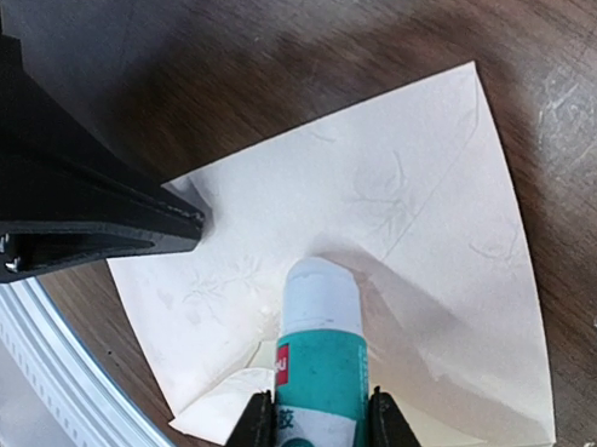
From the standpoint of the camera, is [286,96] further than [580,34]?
Yes

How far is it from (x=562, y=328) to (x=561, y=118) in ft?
0.178

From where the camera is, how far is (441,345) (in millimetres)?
107

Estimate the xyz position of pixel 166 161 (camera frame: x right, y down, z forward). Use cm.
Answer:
(-4.7, -2.1, 13.9)

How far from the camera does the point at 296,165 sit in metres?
0.115

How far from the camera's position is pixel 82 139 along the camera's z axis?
10.1 centimetres

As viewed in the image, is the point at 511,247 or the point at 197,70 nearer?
the point at 511,247

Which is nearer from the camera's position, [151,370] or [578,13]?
[578,13]

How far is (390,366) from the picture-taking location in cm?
11.7

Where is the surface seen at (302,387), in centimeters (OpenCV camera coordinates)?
(0.1, 3.6, 8.6)

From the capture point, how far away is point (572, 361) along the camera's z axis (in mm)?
91

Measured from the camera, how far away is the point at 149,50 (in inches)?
5.20

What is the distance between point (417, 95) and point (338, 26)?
28 mm

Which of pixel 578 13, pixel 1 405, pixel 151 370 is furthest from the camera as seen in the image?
pixel 1 405

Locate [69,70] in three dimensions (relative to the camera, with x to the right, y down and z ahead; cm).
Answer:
(-10.5, -6.8, 15.9)

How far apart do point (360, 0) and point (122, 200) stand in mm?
84

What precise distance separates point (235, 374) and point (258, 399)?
6.5cm

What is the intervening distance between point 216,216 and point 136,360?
0.100 metres

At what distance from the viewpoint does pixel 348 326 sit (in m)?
0.096

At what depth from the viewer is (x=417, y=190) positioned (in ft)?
0.331

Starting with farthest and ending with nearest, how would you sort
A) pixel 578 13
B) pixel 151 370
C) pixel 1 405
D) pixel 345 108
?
pixel 1 405, pixel 151 370, pixel 345 108, pixel 578 13

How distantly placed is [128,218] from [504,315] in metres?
0.105

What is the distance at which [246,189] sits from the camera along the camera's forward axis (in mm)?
125
